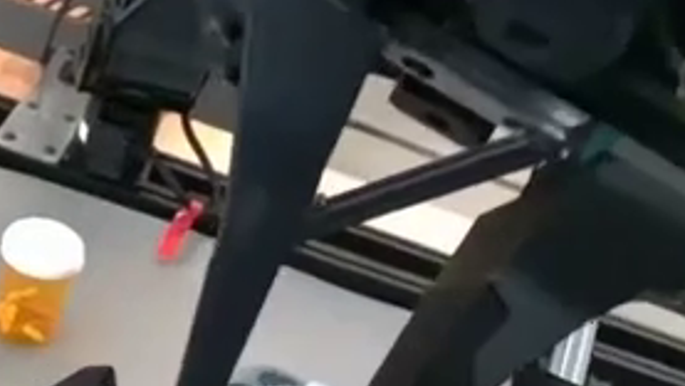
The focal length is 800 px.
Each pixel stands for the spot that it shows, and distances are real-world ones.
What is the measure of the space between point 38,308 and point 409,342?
1.156 ft

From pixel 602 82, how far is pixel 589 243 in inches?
1.04

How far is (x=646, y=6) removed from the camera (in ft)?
0.396

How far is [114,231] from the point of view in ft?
1.843

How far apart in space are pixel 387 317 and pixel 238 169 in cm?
50.7

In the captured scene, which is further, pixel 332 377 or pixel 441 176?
pixel 441 176

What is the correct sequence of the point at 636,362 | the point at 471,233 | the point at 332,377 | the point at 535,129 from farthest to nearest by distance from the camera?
the point at 636,362 > the point at 332,377 > the point at 471,233 > the point at 535,129

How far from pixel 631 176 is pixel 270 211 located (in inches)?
2.02

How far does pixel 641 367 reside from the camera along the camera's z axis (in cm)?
69.2

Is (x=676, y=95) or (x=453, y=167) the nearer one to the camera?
(x=676, y=95)

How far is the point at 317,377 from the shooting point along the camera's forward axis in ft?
1.746

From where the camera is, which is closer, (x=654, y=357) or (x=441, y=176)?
(x=441, y=176)

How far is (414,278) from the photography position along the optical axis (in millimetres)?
655

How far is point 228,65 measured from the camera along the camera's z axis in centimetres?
15.0

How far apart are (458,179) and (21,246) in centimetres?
31.2

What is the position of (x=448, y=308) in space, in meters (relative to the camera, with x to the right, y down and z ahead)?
(0.017, 0.019, 0.133)

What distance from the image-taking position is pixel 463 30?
13.5 centimetres

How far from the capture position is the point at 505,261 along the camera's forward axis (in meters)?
0.125

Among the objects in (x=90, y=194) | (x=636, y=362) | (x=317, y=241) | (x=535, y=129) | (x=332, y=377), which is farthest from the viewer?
(x=636, y=362)

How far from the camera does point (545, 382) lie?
0.101 meters

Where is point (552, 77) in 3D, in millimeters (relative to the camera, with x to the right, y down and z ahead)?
(32, -18, 131)

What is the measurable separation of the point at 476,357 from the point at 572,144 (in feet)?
0.124

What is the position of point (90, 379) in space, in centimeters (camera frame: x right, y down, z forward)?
(-3.2, 2.4, 9.7)
